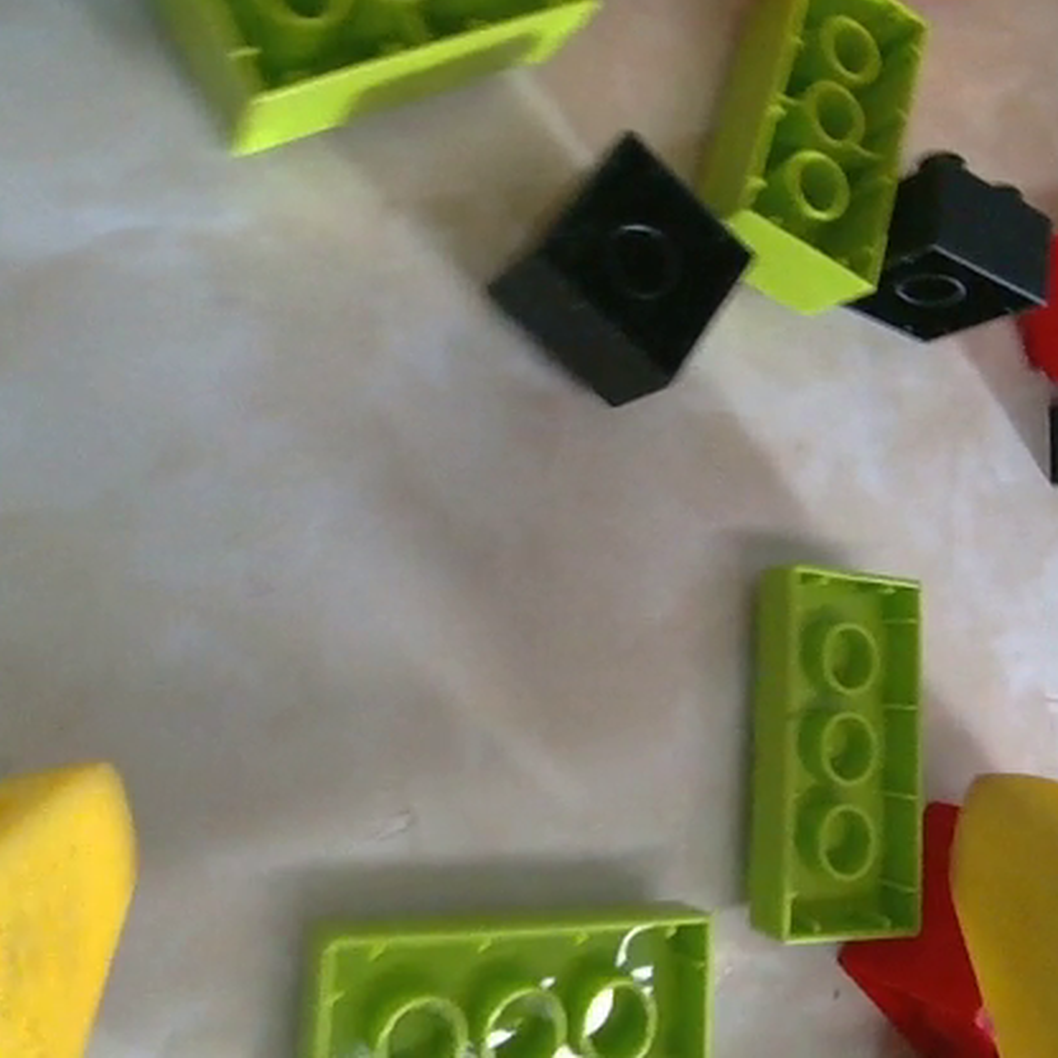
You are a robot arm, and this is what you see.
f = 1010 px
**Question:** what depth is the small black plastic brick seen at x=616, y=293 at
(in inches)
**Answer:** 6.4 inches.

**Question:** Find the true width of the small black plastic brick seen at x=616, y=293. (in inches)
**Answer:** 1.4 inches.

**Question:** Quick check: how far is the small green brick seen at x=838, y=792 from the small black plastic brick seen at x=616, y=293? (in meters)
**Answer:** 0.100 meters.

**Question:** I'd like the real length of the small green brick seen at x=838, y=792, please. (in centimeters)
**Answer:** 6.4 centimeters.

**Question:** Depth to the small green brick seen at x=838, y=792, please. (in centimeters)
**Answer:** 18.3 centimeters.

